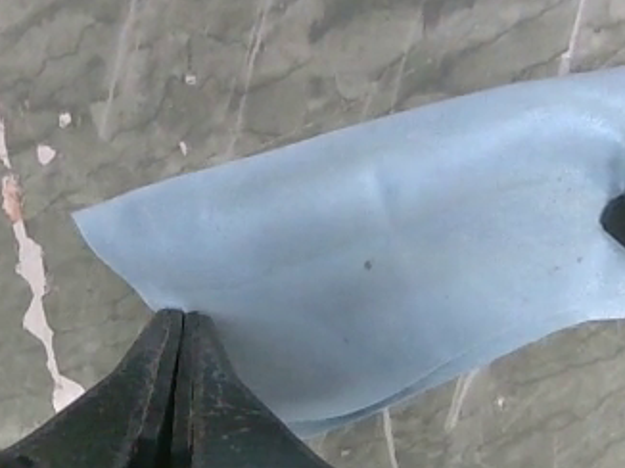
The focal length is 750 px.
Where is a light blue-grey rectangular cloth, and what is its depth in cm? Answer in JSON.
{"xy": [369, 261], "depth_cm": 17.6}
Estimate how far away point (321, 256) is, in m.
0.174
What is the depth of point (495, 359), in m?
0.197
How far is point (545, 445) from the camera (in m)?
0.207
